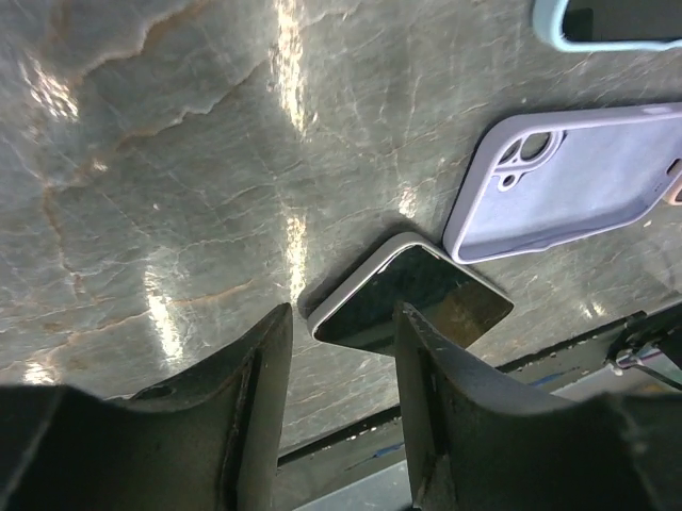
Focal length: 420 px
Q1. What's the remaining forward stroke to the lavender case at pixel (x=602, y=169)?
[1] 143 mm
[2] 92 mm
A1. 2

Q2. What's the remaining forward stroke to the blue case at pixel (x=550, y=21)?
[1] 34 mm
[2] 61 mm
A2. 2

Q3. What's the remaining forward stroke to the phone at pixel (x=408, y=270)?
[1] 10 mm
[2] 38 mm
[3] 20 mm
[4] 74 mm
A3. 2

Q4. how far sideways is the phone at pixel (x=408, y=270) from the tool tip
[1] left: 30 mm
[2] right: 30 mm
A4. 2

Q5. Which way is the blue case at pixel (x=550, y=21) from the fingertips, left or right, and how far?
[1] right: 67 mm
[2] left: 67 mm
A5. 1

